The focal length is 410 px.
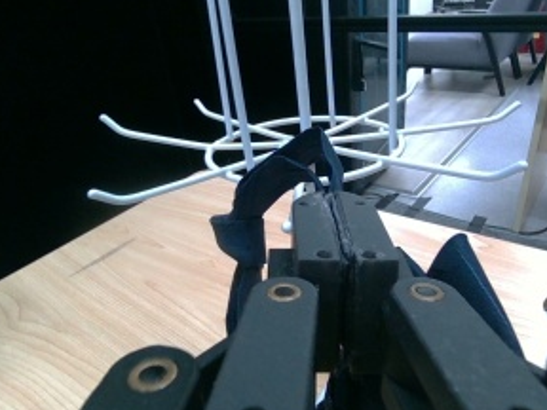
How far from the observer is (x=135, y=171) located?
1323 millimetres

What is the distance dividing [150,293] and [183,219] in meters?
0.148

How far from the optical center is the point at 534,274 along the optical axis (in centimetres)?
38.7

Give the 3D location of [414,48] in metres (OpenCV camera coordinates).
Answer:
(1.003, -1.110, 2.864)

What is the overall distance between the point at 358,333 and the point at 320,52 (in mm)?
1430

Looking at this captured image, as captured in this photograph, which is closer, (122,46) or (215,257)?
(215,257)

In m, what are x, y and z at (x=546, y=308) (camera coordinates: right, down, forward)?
(0.243, 0.092, 0.352)

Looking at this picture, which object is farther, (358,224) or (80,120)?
(80,120)

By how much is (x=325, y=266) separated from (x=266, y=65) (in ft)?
4.819

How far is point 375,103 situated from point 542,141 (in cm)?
63.1

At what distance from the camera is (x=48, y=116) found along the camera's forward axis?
1.070 metres

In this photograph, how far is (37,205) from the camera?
3.597 feet

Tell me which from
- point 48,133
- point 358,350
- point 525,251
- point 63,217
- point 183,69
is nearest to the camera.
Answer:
point 358,350

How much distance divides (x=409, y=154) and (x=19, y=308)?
1999 mm

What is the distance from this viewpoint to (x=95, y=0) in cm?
111.2

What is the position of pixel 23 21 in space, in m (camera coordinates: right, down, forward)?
(-0.577, -0.425, 0.987)

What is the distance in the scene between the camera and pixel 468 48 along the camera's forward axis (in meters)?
2.730

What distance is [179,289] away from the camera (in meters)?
0.440

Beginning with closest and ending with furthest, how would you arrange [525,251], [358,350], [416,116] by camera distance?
[358,350]
[525,251]
[416,116]

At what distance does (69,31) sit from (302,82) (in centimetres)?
108.9

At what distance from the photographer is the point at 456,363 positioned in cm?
5.4

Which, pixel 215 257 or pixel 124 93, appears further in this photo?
pixel 124 93

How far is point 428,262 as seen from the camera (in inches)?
16.60
